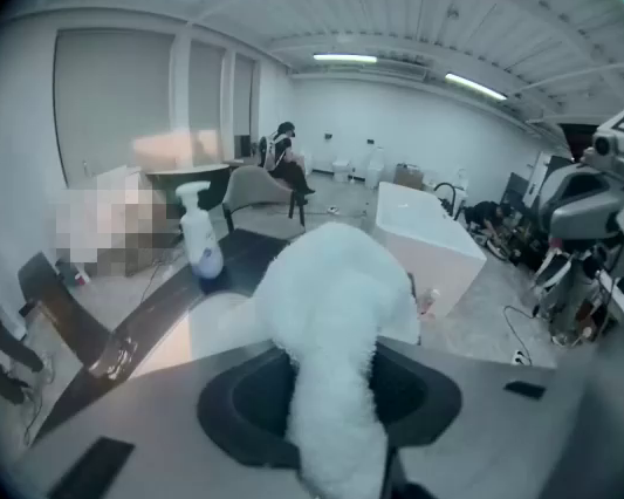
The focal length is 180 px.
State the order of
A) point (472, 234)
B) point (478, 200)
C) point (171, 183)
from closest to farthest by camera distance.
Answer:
1. point (171, 183)
2. point (472, 234)
3. point (478, 200)

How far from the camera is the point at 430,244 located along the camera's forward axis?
2.921 feet

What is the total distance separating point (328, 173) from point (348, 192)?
5.123ft

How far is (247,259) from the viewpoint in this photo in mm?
385

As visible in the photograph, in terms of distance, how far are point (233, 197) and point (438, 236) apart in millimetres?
1729

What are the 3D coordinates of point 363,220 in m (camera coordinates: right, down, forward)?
(0.722, -0.406, 2.403)

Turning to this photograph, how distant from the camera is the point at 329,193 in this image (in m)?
3.263

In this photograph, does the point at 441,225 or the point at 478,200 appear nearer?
the point at 441,225

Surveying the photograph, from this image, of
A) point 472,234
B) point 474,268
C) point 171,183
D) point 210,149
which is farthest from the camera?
point 210,149

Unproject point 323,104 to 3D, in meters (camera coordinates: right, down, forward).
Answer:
(0.234, -3.664, 3.743)

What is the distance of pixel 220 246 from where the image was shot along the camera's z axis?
416mm

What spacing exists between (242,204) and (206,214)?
0.997 meters

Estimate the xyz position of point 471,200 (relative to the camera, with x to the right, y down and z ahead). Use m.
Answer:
(4.038, -1.264, 3.437)

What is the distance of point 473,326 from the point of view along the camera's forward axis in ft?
3.350

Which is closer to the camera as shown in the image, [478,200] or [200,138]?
[200,138]

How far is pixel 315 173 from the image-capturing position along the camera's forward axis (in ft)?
15.106

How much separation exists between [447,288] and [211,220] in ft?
8.356

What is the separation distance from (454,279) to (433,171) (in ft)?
12.884

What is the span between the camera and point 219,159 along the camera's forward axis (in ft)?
9.764

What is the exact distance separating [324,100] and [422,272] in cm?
476.0

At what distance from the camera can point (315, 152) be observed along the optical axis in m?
4.505

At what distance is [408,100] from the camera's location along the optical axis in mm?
2979

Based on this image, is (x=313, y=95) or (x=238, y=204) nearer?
(x=238, y=204)
